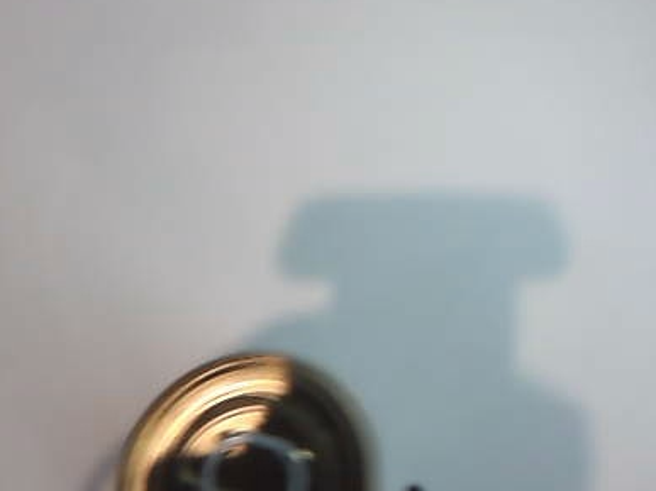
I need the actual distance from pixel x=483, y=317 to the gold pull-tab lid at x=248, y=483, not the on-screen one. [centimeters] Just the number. 8.5
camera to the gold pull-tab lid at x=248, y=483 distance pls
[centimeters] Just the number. 19.1
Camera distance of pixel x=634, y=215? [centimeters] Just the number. 23.0
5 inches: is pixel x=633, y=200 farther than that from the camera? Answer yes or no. Yes.
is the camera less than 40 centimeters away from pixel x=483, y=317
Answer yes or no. Yes.
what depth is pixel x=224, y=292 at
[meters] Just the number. 0.238
